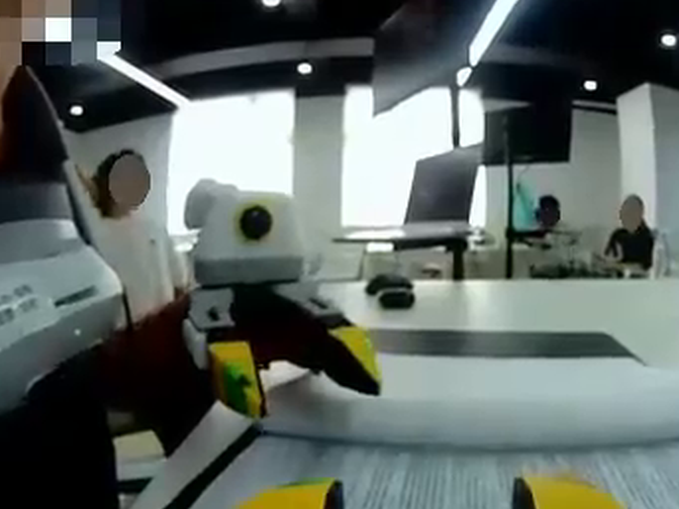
If you measured straight from the spot at x=220, y=502 to the spot at x=509, y=175 with a ruler, what would you get?
A: 4.8 metres B: 2.2 metres
B

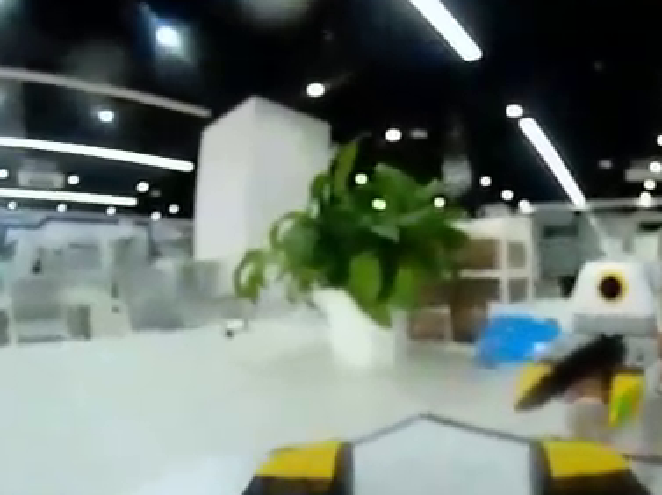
If you measured straight from the spot at x=290, y=230 to the spot at x=195, y=72 with a ruler, what would you get?
A: 1.5 metres B: 6.3 metres C: 3.1 metres D: 12.9 metres
C

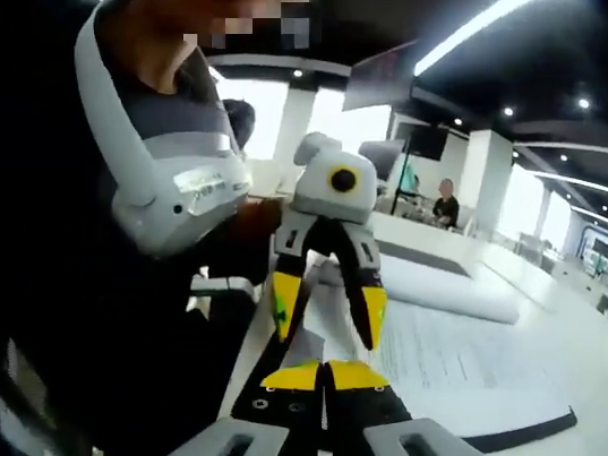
If you measured straight from the spot at x=142, y=206 to the spot at x=402, y=190 with a ruler, what would you get?
A: 1.2 metres B: 2.3 metres
B

